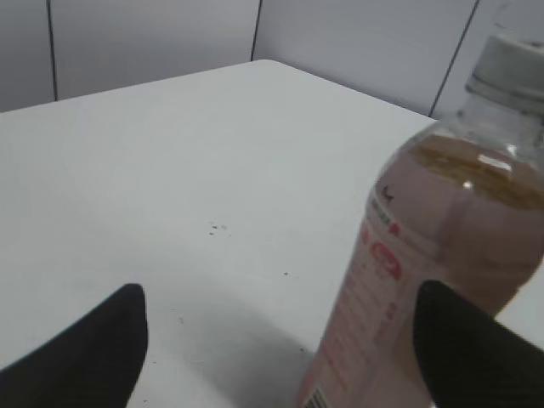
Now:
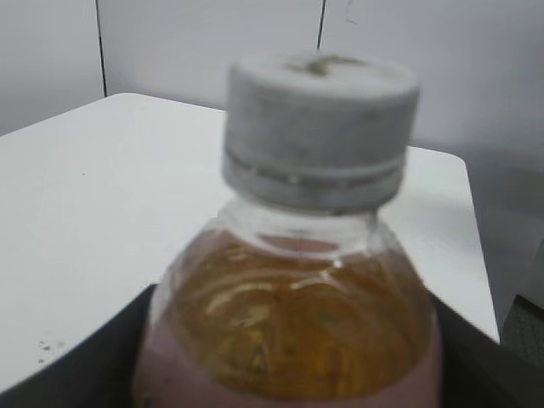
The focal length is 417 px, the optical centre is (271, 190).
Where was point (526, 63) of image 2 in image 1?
out of view
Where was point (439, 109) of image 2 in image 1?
out of view
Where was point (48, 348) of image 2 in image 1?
[215, 227]
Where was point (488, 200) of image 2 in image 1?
out of view
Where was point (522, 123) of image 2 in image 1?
out of view
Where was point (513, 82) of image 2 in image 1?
out of view
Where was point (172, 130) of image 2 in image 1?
[307, 98]
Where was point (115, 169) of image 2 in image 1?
[260, 120]
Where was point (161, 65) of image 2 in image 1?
[307, 40]
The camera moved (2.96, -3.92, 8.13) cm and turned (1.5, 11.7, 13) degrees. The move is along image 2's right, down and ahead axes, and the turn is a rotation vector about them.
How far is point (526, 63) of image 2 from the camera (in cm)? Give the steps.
In image 1: out of view, so can't triangulate
Estimated depth ≈ 52.9 cm
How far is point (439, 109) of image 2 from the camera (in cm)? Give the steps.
In image 1: out of view, so can't triangulate
Estimated depth ≈ 59.1 cm
